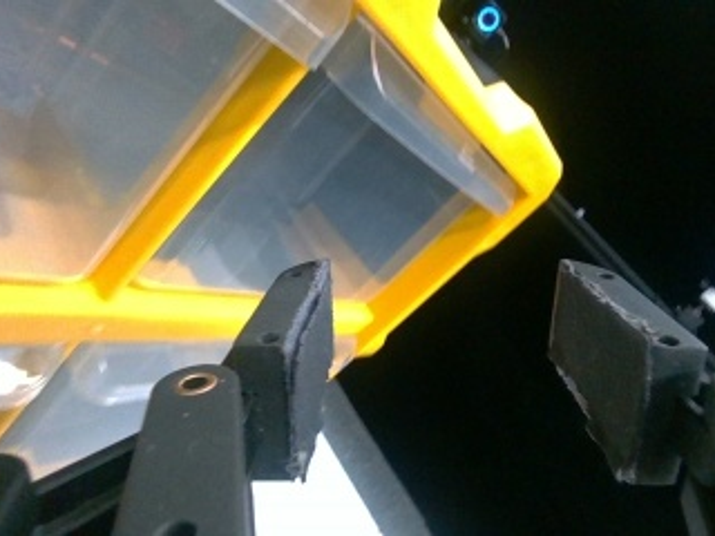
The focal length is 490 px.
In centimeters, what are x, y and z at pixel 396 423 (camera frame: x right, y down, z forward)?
(13.4, 51.9, 161.3)

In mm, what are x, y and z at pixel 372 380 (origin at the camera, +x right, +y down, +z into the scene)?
(54, 388, 1671)

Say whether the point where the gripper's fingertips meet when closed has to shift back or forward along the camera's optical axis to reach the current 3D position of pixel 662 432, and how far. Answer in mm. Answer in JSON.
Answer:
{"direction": "back", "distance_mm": 42}

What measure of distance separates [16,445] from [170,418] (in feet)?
0.39

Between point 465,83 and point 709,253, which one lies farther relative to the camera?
point 709,253

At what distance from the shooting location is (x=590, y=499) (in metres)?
1.26

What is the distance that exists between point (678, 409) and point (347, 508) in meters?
0.41

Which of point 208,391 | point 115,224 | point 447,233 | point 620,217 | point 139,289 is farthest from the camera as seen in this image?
point 620,217

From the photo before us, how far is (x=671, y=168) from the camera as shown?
108.5 centimetres

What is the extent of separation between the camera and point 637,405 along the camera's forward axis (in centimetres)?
7.1

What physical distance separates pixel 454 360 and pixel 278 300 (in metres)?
1.47

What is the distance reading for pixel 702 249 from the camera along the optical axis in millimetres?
1039

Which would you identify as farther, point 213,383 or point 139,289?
point 139,289

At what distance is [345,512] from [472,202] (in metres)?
0.34

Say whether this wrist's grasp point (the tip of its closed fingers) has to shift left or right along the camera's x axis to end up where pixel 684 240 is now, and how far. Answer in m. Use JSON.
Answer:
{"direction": "right", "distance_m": 0.744}

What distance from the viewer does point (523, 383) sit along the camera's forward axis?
53.54 inches

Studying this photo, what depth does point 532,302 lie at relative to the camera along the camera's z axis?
133.5cm

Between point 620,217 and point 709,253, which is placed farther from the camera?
point 620,217

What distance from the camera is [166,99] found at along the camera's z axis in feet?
0.29

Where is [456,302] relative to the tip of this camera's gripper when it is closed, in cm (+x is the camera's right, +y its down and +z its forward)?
(29.2, 10.0, 137.7)

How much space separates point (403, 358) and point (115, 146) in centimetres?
155.7

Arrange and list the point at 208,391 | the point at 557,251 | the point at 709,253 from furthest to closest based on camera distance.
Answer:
the point at 557,251 → the point at 709,253 → the point at 208,391

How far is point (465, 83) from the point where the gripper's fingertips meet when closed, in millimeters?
50

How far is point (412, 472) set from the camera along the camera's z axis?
157.5 cm

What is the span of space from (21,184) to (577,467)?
4.852 feet

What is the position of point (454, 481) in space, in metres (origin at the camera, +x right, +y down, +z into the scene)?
(0.307, 0.669, 1.492)

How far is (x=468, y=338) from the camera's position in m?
1.46
